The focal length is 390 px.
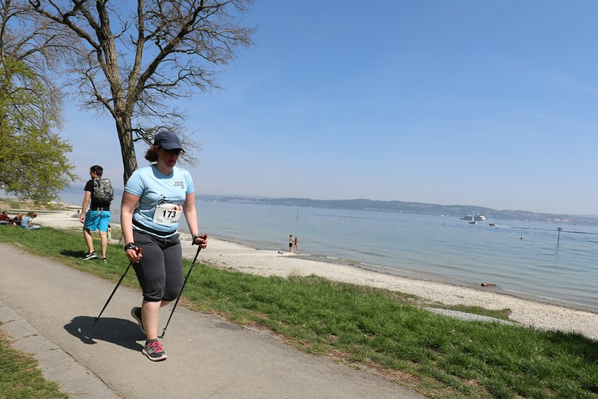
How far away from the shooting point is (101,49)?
14489 mm

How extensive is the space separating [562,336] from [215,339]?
508 cm

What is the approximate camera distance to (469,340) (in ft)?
16.2

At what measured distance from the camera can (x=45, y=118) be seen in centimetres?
2210

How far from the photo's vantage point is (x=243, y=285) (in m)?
7.51

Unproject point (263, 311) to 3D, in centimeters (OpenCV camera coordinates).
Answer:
(-57, 180, 599)

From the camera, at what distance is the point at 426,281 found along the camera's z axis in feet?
62.6

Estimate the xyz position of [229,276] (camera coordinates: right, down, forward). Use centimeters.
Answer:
(-157, 176, 851)

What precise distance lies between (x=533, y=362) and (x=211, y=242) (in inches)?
998

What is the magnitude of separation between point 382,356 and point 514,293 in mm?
15965

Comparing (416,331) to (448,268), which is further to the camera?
(448,268)

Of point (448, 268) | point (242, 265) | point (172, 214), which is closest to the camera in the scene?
point (172, 214)

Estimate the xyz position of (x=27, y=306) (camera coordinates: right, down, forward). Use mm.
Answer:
(-3901, 1547, 5244)

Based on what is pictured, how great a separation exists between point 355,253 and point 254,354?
27.0 m

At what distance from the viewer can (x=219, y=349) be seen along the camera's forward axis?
4.29 meters

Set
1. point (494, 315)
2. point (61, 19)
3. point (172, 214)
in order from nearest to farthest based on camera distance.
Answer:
point (172, 214), point (494, 315), point (61, 19)

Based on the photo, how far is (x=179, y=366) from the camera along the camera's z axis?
374 centimetres

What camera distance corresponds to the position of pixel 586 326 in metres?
12.1

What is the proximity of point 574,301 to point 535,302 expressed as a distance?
9.79ft

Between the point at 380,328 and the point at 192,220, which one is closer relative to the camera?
the point at 192,220

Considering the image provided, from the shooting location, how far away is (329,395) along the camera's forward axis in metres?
3.39

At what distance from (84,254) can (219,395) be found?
27.9ft

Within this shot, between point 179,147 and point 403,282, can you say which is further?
point 403,282
